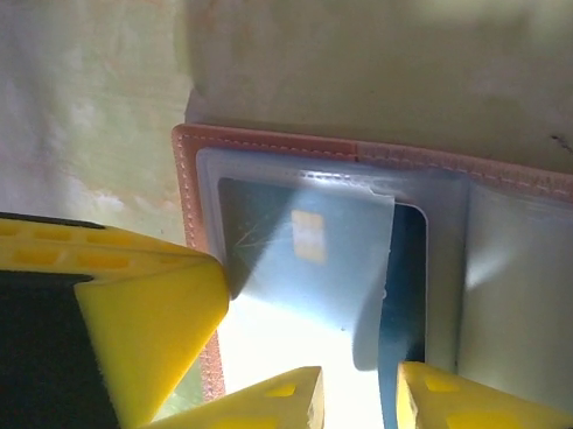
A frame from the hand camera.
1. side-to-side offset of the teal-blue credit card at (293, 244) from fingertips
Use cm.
Left: 1.5 cm
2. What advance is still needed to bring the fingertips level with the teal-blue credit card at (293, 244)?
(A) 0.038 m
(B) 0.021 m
(B)
